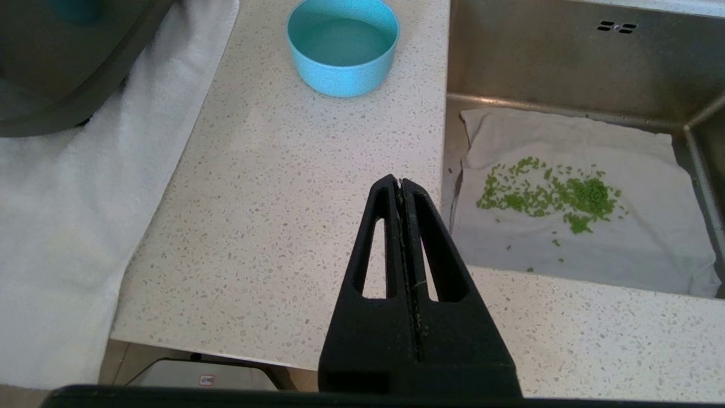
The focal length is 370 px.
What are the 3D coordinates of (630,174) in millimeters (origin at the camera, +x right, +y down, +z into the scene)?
(443, -54, 598)

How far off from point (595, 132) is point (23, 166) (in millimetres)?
782

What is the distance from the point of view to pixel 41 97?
26.3cm

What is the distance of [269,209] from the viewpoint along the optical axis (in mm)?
326

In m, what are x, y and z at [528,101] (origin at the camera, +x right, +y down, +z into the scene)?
(0.293, -0.188, 0.645)

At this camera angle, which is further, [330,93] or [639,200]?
[639,200]

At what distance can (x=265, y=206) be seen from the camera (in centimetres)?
32.8

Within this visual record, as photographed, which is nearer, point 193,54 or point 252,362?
point 252,362

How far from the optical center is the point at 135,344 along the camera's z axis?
11.24 inches

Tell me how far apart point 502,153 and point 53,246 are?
58.9 cm

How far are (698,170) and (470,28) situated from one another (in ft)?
1.54

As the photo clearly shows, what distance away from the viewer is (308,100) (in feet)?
1.25

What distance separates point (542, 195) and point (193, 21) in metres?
0.54

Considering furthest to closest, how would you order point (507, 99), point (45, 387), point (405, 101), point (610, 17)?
point (507, 99), point (610, 17), point (405, 101), point (45, 387)

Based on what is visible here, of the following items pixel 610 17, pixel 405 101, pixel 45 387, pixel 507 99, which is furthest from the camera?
pixel 507 99

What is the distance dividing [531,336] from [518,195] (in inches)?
12.40

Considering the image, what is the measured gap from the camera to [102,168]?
33.4 cm

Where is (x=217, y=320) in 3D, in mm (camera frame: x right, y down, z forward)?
(-116, 90, 289)

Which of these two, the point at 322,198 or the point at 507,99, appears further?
the point at 507,99

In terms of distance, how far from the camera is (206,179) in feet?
1.10

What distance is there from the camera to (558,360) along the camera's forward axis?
28.9cm

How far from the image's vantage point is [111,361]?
280mm

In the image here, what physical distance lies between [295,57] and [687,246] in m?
0.64
